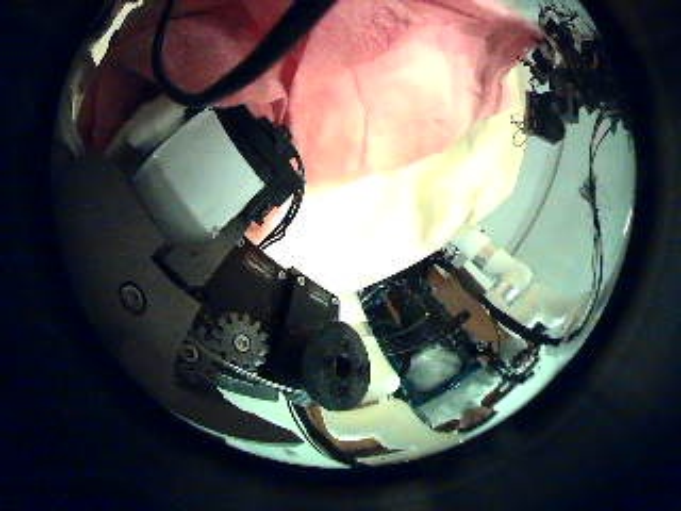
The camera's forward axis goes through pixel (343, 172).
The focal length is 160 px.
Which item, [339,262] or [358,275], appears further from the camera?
[358,275]

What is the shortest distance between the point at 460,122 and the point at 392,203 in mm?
184

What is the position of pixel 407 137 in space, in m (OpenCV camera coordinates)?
(0.088, -0.048, 0.209)

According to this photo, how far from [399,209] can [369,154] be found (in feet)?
0.40

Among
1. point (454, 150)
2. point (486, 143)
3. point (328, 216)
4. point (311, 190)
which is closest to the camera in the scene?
point (311, 190)

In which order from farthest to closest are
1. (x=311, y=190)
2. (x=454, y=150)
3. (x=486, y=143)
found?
(x=486, y=143) > (x=454, y=150) > (x=311, y=190)

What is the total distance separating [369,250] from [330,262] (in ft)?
0.25

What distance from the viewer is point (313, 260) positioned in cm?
25.3

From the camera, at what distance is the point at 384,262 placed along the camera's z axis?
0.32 metres

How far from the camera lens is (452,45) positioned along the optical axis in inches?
6.52

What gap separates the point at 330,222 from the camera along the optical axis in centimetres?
22.9

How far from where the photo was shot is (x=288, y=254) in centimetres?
23.1

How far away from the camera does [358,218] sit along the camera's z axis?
242 millimetres

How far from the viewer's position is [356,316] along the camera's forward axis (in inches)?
11.79

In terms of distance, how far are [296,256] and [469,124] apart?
37.8 centimetres

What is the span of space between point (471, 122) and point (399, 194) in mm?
196

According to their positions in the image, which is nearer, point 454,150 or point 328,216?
point 328,216

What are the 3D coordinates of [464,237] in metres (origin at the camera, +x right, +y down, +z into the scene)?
(0.395, 0.210, 0.419)

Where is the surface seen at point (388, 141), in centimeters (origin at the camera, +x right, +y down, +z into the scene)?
(5.9, -4.0, 20.3)

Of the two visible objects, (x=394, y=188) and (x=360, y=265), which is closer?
(x=394, y=188)

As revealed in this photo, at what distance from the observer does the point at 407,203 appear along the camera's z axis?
26.3 centimetres

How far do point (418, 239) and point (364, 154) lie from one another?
0.839 feet

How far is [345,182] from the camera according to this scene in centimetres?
20.9
